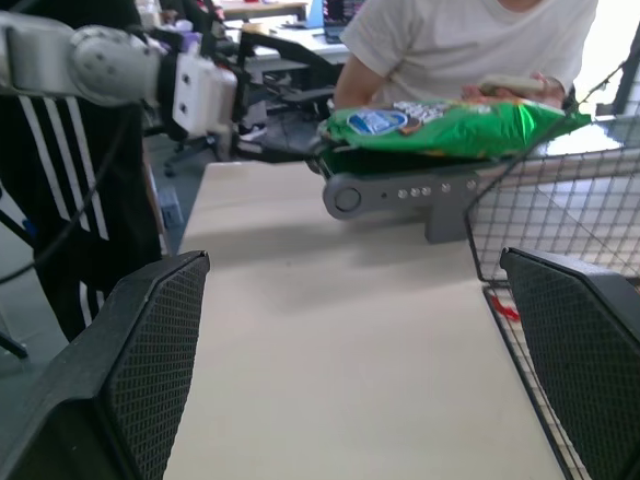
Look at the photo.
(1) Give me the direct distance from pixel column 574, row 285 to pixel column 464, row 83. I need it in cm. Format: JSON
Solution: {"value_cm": 88.9}
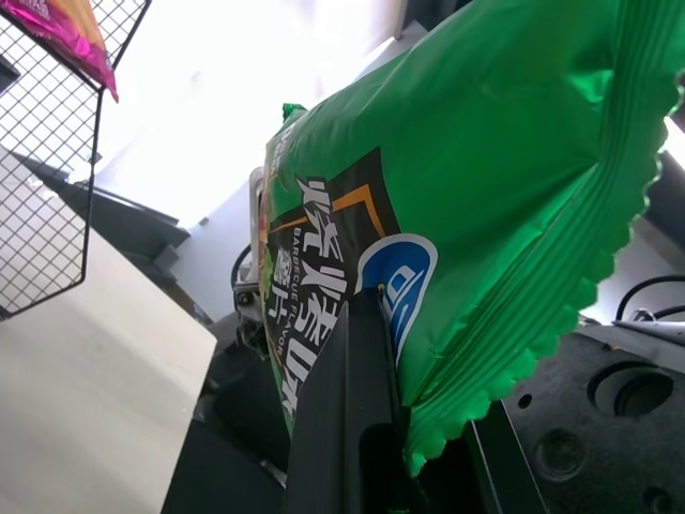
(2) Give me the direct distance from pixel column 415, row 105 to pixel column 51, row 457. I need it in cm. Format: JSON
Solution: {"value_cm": 35.4}
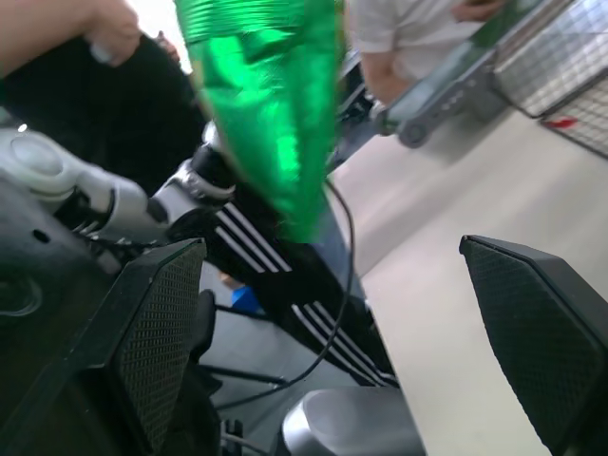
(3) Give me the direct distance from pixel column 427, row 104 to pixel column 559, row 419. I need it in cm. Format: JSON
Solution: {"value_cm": 44.7}
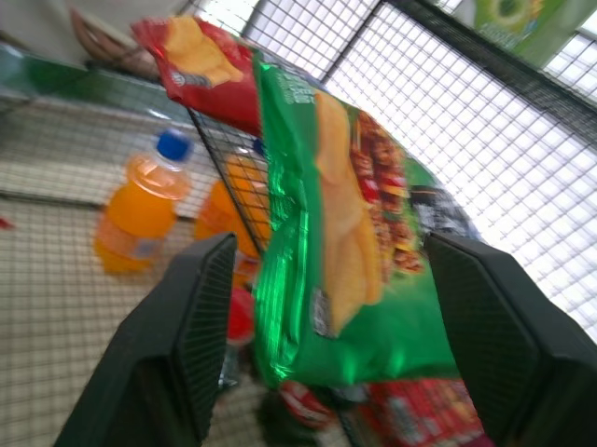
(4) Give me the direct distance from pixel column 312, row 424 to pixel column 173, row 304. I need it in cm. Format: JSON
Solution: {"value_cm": 27.5}
